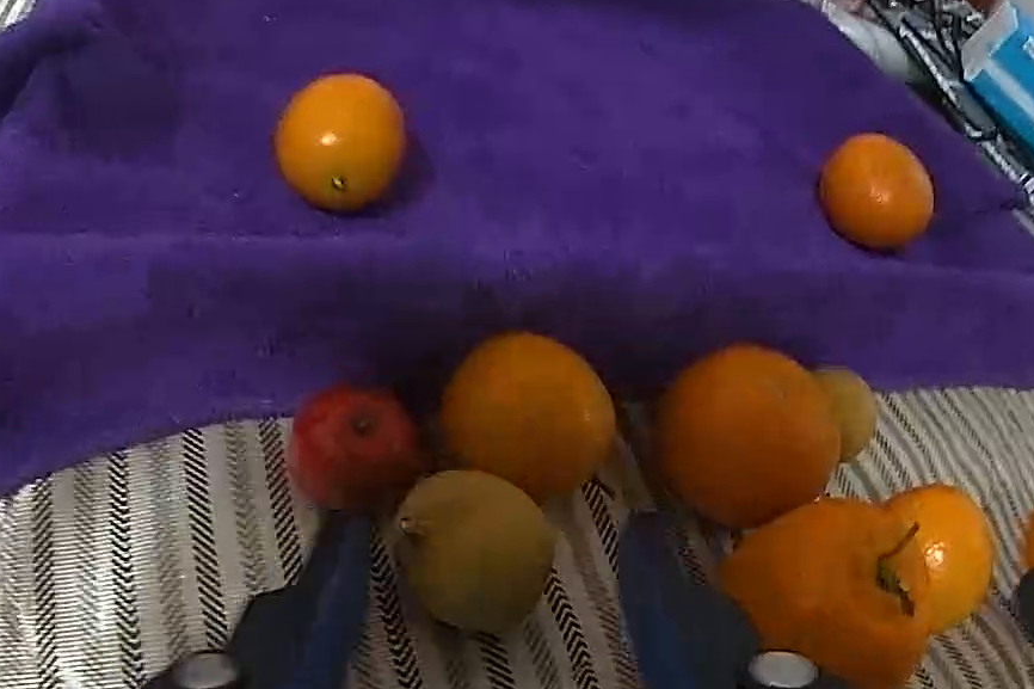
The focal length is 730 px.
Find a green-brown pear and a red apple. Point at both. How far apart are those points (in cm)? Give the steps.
Green-brown pear: pixel (475, 549), depth ≈ 11.4 cm
Red apple: pixel (352, 444), depth ≈ 12.6 cm
Difference in the image plane ≈ 2.6 cm
Depth difference = 12.6 − 11.4 = 1.2 cm
Straight-line distance = √(difference in the image plane² + depth difference²) = √(2.6² + 1.2²) = 2.9 cm
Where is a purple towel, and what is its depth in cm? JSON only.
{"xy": [505, 90], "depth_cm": 24.0}
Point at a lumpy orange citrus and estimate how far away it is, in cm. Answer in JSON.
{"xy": [834, 591], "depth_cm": 10.9}
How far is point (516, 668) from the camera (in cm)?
12.3
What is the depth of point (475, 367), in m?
0.135
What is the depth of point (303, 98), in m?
0.165
